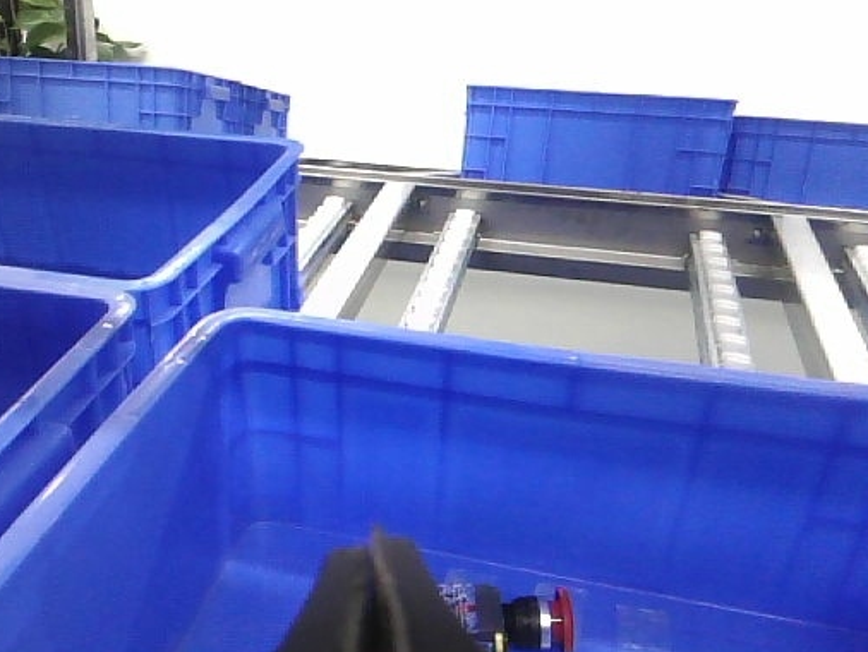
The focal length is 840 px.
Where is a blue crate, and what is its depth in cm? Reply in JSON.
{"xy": [529, 136], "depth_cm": 144.5}
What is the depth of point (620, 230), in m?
1.090
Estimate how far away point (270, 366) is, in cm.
51.0
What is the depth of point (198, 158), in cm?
81.1
